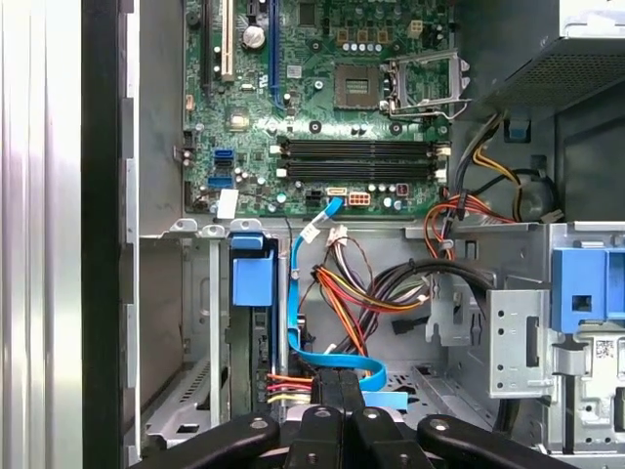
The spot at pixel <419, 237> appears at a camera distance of 36.5 cm.
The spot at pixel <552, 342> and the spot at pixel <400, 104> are 23.3 cm apart.
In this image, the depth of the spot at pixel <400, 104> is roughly 35.1 cm.
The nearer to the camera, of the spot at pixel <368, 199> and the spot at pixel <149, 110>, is the spot at pixel <149, 110>.
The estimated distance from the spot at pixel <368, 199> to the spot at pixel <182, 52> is 21.8 cm.
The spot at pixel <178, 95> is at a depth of 34.3 cm.
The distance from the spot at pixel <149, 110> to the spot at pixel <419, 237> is 25.3 cm.
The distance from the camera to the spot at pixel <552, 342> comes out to 21.6 cm.
